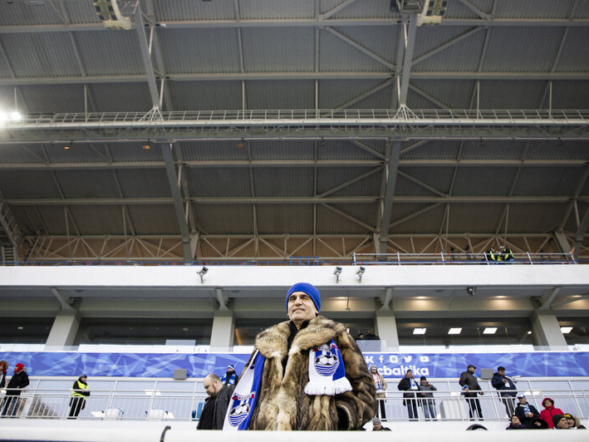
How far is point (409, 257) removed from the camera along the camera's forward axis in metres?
29.1

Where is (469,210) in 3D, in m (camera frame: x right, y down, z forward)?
(11.31, -0.67, 27.89)

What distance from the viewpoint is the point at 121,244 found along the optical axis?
94.5ft

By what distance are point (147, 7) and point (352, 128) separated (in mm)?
11306

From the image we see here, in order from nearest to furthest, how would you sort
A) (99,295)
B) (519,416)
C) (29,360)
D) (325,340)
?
(325,340) < (519,416) < (29,360) < (99,295)

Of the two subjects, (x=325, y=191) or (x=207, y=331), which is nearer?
(x=207, y=331)

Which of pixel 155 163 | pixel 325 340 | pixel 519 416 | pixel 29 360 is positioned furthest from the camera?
pixel 155 163

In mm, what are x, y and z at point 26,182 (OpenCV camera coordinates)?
(-16574, -2393, 26749)

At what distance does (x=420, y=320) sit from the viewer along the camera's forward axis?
71.2ft

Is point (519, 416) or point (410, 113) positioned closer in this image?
point (519, 416)

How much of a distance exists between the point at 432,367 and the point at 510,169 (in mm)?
15489

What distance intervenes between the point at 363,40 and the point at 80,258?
22.2 meters

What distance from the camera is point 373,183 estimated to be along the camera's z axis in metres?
26.6

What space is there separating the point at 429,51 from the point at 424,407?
1770 cm

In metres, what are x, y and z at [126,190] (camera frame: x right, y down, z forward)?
(-10.53, -1.90, 27.08)

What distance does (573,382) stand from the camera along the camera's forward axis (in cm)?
1291

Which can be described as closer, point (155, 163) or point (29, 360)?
point (29, 360)

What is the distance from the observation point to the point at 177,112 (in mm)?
22744

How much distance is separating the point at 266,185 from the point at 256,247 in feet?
14.0

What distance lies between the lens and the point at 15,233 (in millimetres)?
27701

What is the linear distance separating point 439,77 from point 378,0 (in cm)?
518

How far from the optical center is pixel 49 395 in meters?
10.4

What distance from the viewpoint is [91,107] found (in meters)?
23.9
